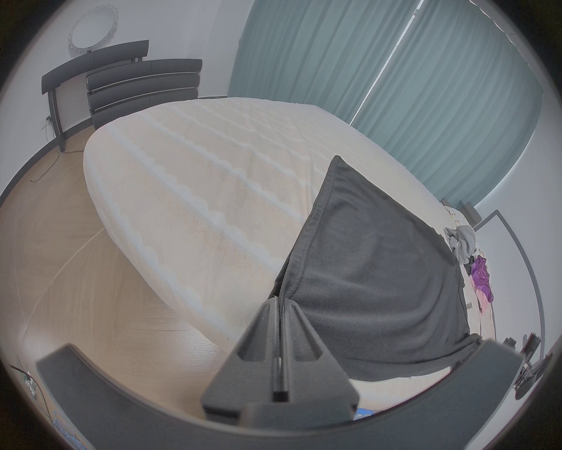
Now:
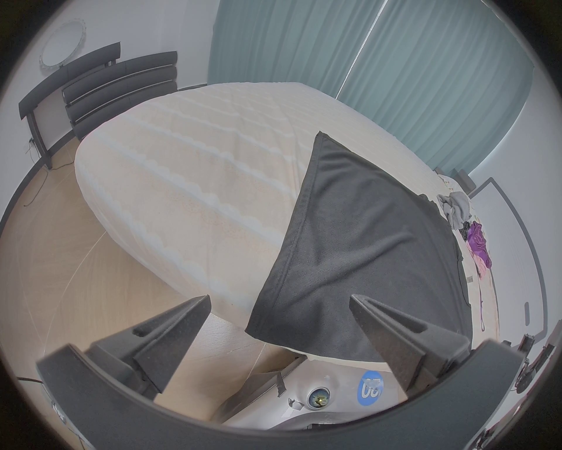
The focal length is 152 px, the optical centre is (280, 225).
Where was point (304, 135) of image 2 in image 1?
[320, 160]
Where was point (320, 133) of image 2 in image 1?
[336, 156]
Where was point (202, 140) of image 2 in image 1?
[215, 152]
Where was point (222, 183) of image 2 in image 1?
[231, 202]
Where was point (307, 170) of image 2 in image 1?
[321, 197]
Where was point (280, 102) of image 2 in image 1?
[297, 123]
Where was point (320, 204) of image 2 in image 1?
[333, 236]
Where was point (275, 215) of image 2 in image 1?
[284, 244]
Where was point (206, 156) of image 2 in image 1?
[218, 170]
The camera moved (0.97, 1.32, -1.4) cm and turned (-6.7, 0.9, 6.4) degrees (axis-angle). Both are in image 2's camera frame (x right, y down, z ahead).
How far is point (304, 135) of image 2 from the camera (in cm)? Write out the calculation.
In image 1: (320, 160)
Lens distortion: too large to triangulate
Depth by eye ≈ 33.2 cm
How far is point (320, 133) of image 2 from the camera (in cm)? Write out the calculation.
In image 1: (336, 156)
Lens distortion: too large to triangulate
Depth by eye ≈ 35.4 cm
